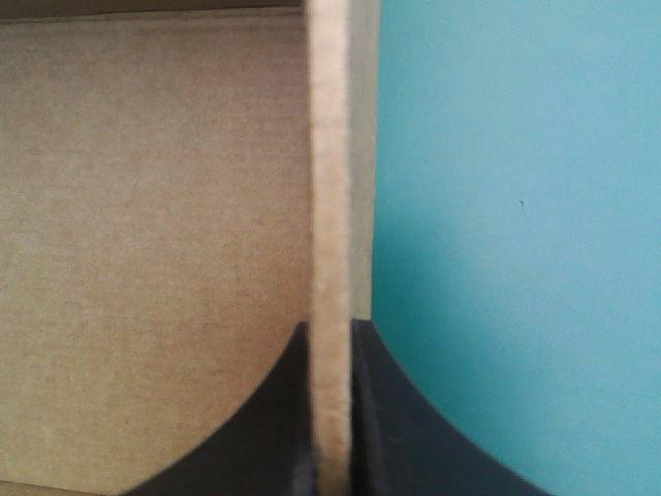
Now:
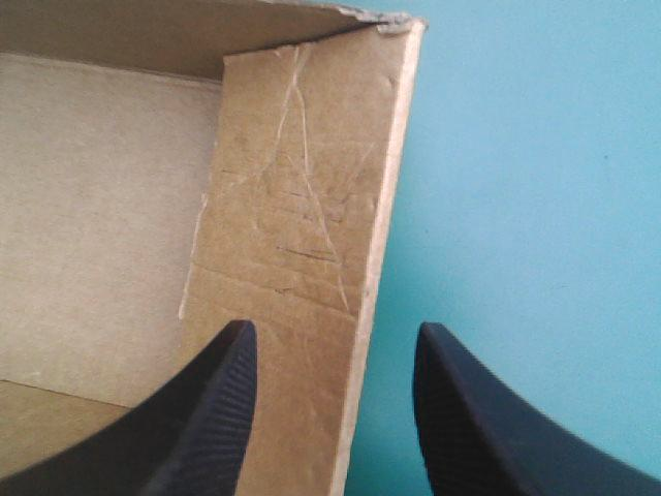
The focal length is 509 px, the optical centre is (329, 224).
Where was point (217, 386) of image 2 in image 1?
on the gripper
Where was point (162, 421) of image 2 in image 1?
on the gripper
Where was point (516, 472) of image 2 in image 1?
on the gripper
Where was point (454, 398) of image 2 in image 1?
on the gripper
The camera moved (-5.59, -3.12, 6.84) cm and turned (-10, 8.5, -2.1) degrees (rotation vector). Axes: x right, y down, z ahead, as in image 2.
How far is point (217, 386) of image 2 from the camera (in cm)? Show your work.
Same point in image 1: it moves with the camera, so can't triangulate
Depth: about 8.8 cm
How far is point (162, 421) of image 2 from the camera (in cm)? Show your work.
Same point in image 1: it moves with the camera, so can't triangulate
Depth: about 7.7 cm
